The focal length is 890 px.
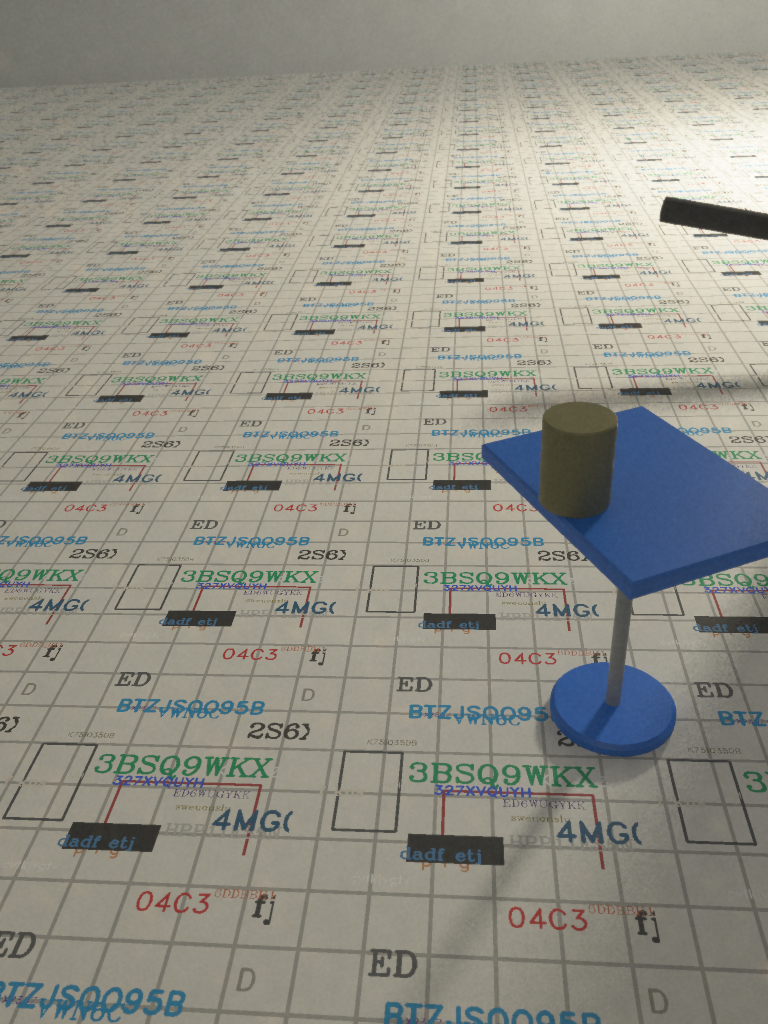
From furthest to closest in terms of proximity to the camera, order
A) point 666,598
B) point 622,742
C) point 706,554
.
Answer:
point 666,598 > point 622,742 > point 706,554

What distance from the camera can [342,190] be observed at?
55.93 inches

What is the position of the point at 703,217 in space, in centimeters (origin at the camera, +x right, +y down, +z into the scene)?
(27.9, -25.7, 78.0)

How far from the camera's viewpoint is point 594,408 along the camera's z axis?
13.53 inches

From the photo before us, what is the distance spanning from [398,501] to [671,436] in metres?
0.25

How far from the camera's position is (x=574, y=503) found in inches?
13.50

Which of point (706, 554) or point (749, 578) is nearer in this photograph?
point (706, 554)

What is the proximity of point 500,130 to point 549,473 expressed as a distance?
164.0 cm

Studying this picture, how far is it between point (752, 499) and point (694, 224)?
51.6 centimetres

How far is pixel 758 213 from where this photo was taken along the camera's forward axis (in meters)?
0.78

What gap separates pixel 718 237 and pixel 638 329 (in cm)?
33.4

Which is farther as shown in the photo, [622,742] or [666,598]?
[666,598]

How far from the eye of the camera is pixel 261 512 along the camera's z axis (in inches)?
24.21

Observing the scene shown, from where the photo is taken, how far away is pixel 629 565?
32.0 centimetres

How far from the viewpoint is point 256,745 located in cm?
43.4

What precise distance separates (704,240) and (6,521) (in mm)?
874

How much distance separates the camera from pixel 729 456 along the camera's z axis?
646 mm

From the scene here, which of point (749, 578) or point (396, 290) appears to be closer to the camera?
point (749, 578)

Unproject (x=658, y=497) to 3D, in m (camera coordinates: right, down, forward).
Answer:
(0.110, -0.006, 0.357)

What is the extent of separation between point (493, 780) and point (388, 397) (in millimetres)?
418

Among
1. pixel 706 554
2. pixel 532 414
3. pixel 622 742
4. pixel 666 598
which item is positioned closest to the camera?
pixel 706 554

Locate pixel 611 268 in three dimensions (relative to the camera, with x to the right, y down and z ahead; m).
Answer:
(0.260, -0.278, 1.020)

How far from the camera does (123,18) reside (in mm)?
2766
